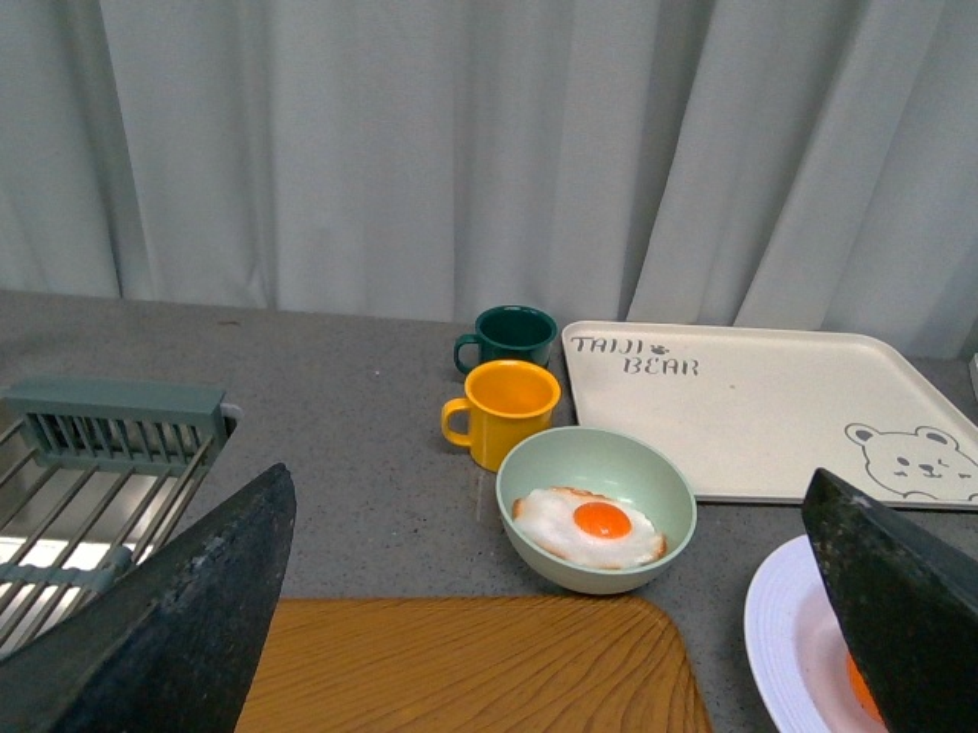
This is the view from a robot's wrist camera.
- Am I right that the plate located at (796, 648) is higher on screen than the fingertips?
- No.
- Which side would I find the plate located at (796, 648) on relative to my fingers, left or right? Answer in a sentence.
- Relative to the end effector, the plate located at (796, 648) falls on the right.
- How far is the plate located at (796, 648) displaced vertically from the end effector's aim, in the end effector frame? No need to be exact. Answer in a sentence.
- In end-effector coordinates, the vertical delta from the gripper's pointing axis to the plate located at (796, 648) is 25 cm down.
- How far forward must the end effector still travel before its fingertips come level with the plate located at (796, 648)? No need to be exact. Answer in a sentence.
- In the pointing direction, the distance still to close between the jaws and the plate located at (796, 648) is 15 cm.
